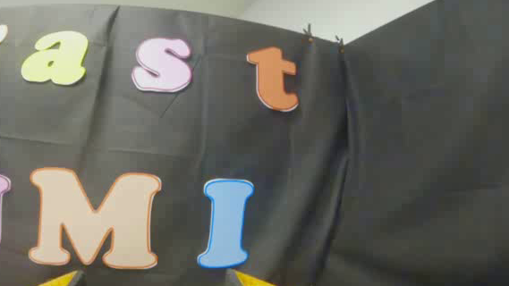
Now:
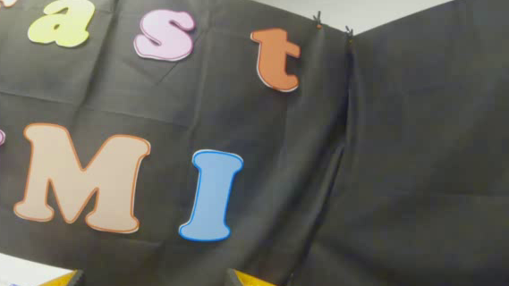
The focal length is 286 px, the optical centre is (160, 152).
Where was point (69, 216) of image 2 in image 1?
[86, 258]
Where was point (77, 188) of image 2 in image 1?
[91, 229]
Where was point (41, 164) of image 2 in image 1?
[52, 209]
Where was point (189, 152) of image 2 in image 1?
[199, 183]
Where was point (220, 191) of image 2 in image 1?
[234, 218]
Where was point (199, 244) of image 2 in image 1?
[218, 271]
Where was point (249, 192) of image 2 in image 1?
[261, 215]
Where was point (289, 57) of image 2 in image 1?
[286, 75]
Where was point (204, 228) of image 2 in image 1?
[222, 255]
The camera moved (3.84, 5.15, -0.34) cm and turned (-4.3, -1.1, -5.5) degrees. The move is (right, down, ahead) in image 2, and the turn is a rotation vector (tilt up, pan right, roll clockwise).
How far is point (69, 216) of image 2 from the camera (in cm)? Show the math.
In image 1: (86, 258)
Lens distortion: too large to triangulate
Depth ≈ 75.7 cm
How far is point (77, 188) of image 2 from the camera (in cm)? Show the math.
In image 1: (91, 229)
Lens distortion: too large to triangulate
Depth ≈ 76.9 cm
